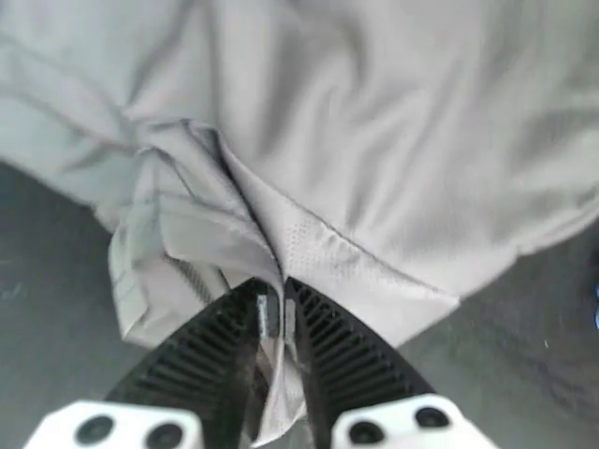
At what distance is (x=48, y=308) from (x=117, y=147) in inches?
3.79

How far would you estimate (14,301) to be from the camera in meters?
0.193

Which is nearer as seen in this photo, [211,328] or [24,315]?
[211,328]

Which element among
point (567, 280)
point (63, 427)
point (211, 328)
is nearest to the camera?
point (63, 427)

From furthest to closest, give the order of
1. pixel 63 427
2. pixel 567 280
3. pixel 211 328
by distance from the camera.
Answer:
pixel 567 280 > pixel 211 328 > pixel 63 427

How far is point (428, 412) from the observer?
0.264ft

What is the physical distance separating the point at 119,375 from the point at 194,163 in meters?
0.133

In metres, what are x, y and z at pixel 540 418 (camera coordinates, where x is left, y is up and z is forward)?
(-0.115, -0.098, 0.214)

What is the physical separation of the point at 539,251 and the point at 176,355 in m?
0.143

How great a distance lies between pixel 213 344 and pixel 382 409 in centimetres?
4.2

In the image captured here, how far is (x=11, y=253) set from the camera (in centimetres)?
18.0

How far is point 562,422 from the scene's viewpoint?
0.703ft

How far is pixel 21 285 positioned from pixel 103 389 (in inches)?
2.68

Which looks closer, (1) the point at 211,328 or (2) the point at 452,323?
(1) the point at 211,328

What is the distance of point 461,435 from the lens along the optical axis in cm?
7.4

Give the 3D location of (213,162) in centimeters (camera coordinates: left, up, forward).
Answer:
(3.3, 2.1, 14.1)

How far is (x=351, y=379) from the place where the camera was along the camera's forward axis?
0.091 m

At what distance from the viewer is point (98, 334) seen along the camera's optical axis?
0.655ft

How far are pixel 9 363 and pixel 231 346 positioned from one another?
17.9cm

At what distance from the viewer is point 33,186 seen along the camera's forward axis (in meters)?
0.166

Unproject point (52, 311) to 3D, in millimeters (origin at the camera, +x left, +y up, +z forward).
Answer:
(119, -40, 195)

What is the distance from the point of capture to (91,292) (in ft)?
0.618

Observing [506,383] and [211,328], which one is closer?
[211,328]
